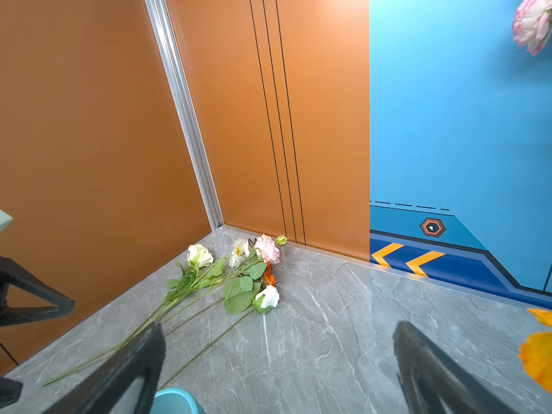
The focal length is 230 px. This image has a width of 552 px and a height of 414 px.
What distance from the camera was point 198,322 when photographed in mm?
534

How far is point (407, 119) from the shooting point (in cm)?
45.9

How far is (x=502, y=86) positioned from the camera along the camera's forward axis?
1.199ft

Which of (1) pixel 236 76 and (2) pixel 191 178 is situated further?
(2) pixel 191 178

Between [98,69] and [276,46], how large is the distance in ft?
1.575

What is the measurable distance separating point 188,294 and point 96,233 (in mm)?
313

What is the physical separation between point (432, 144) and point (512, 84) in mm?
132

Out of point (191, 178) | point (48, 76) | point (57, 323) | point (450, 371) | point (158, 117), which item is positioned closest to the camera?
point (450, 371)

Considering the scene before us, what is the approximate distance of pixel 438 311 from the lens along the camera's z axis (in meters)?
0.460

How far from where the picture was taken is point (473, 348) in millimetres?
391

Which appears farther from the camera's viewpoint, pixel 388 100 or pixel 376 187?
pixel 376 187

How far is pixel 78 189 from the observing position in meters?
0.613

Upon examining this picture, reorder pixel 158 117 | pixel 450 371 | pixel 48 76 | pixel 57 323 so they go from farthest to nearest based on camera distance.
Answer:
pixel 158 117 → pixel 57 323 → pixel 48 76 → pixel 450 371

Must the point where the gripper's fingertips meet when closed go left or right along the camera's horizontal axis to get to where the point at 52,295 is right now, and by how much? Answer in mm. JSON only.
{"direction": "left", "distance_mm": 236}

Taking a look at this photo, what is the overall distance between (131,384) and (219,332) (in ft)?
1.551

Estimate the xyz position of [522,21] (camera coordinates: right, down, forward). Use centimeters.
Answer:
(28.8, -20.3, 26.2)

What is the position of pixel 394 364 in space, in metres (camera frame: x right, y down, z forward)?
(0.197, 0.245, 0.391)

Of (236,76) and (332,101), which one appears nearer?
(332,101)

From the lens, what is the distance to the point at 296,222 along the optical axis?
0.748m

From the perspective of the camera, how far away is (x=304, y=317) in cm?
49.9

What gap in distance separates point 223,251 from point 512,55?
77.4 cm

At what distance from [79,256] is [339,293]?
684 mm

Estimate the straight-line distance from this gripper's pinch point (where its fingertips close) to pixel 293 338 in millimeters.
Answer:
416

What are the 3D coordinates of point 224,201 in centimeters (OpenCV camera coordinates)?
(-20.5, -2.3, 92.2)

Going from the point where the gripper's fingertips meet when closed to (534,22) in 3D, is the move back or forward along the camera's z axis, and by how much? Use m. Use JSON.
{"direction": "forward", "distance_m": 0.161}

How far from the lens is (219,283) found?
2.072ft

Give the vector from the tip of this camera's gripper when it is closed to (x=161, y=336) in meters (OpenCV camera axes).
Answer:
(-0.046, 0.001, -0.001)
